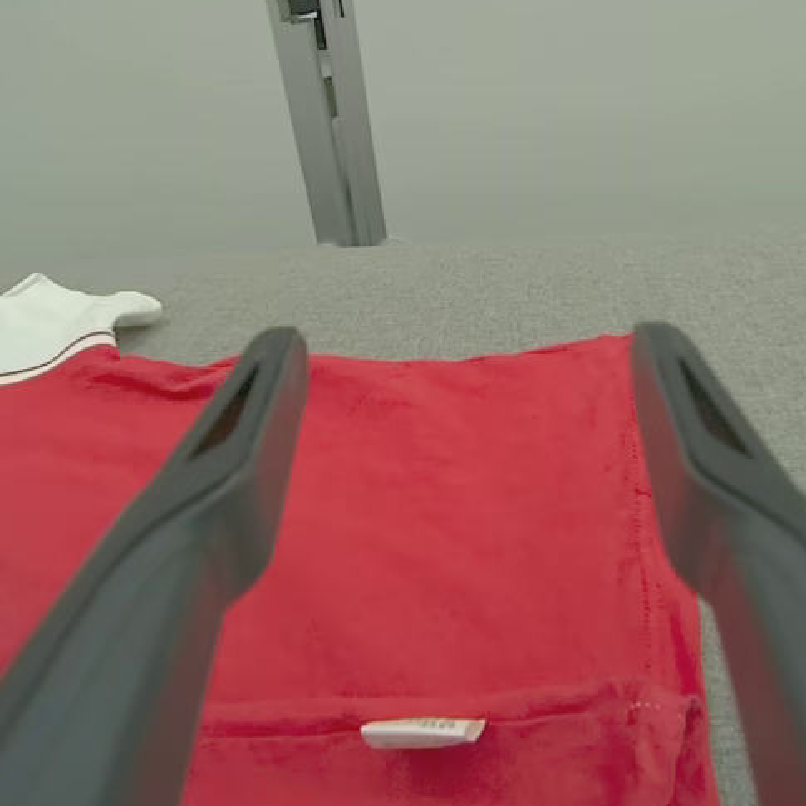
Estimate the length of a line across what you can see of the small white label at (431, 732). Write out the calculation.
True size ≈ 3.0 cm
Opposite edges: (361, 732), (481, 732)
Apparent size = 481 - 361 = 120 px
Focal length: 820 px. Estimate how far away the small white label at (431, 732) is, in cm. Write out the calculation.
Depth = focal length · true size / apparent size = 820 · 3.0 / 120 = 20.5 cm
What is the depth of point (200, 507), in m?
0.079
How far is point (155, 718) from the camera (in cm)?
6.4
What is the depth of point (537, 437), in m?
0.328
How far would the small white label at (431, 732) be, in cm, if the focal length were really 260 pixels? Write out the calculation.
Depth = focal length · true size / apparent size = 260 · 3.0 / 120 = 6.5 cm
